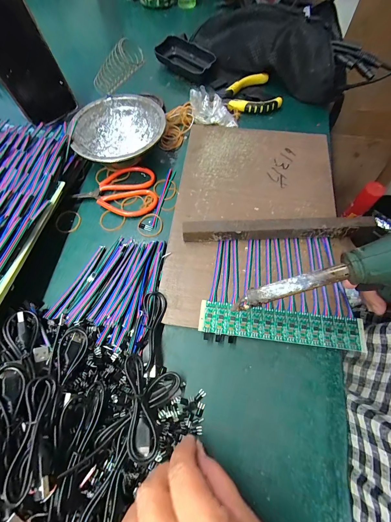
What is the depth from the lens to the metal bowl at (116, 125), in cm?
36.1
